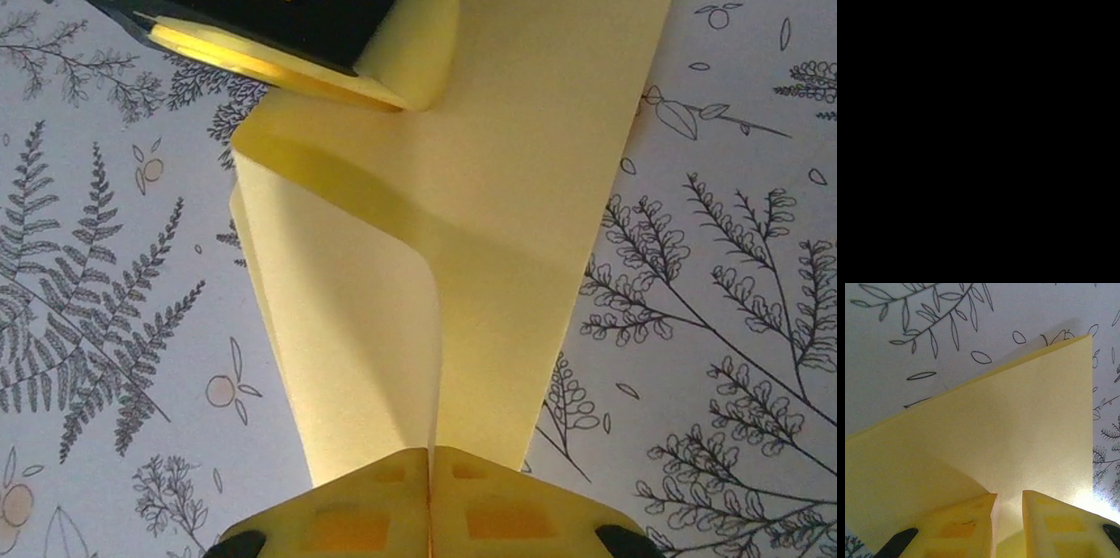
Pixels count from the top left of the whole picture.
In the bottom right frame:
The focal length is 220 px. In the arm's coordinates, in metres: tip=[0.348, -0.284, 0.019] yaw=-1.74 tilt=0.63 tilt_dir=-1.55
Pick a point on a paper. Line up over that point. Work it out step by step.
Paper: pixel (1009, 426)
Spot straight below the gripper: (1007, 500)
Gap right in the image ≈ 0.001 m
Gap up in the image ≈ 0.034 m
Image right, in the arm's axes = (cos(yaw), sin(yaw)) = (cos(-1.74), sin(-1.74)) = (-0.168, -0.986)
Image up, in the arm's axes = (-sin(yaw), cos(yaw)) = (0.986, -0.168)
Move = gap right × image right + gap up × image up = 0.001 × (-0.168, -0.986) + 0.034 × (0.986, -0.168) = (0.033, -0.007) m
Goal = tip + move = (0.348, -0.284) + (0.033, -0.007) = (0.381, -0.291) m
Length of the move = √(0.033² + (-0.007)²) = 0.034 m
Lined up to begin with (within 0.02 m)? 0.034 ≥ 0.02, so no
